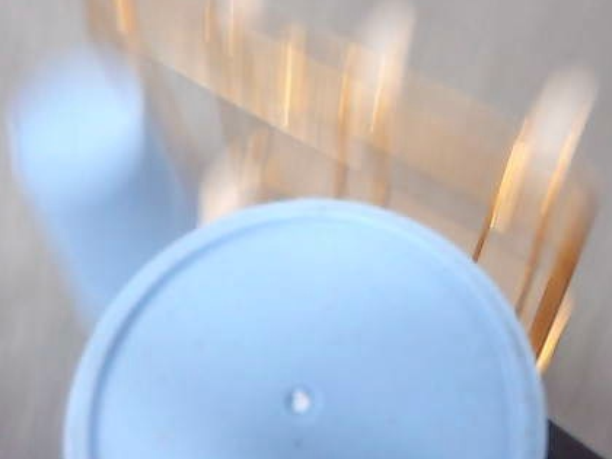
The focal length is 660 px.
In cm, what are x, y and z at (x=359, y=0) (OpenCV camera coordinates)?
(4.4, -18.6, 55.3)

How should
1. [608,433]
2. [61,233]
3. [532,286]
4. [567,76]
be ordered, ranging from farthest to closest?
[567,76] > [532,286] > [608,433] > [61,233]

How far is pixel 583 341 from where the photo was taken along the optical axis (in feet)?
1.19

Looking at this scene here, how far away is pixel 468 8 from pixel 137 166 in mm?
360

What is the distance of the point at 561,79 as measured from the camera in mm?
481

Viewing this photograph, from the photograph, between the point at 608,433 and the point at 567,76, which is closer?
the point at 608,433

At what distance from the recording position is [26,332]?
407mm

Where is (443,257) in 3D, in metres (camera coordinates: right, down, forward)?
(0.018, 0.004, 0.084)

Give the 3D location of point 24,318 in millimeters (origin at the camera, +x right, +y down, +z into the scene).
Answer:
(-174, 55, 413)

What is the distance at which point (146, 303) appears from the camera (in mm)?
86

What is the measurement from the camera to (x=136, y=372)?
0.08 meters

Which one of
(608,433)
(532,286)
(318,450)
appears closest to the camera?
(318,450)

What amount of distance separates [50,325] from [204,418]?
14.26 inches

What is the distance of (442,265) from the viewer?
8.3 cm

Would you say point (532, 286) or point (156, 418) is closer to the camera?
point (156, 418)

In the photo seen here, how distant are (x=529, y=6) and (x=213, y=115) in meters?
0.26

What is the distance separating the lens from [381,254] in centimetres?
8.5

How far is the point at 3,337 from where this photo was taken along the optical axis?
40.7cm

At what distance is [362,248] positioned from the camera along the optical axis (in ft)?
0.28

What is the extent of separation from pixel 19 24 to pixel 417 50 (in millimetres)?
338

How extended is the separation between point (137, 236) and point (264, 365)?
0.22 m

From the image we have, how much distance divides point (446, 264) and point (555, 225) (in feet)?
1.14

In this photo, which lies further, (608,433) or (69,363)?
(69,363)
